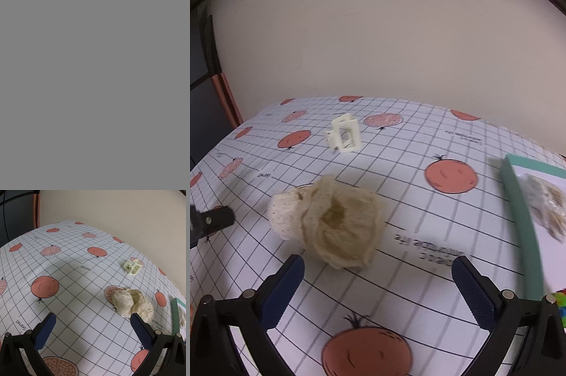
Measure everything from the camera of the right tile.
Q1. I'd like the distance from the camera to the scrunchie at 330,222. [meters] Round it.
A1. Somewhere near 0.14 meters.

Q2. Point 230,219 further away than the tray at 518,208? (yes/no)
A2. no

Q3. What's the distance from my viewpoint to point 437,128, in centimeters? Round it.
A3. Maybe 29 centimeters.

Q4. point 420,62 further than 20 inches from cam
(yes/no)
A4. no

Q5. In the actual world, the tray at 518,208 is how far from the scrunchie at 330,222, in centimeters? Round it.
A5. I get 19 centimeters.

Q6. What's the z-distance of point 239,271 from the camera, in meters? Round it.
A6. It's 0.14 meters away.

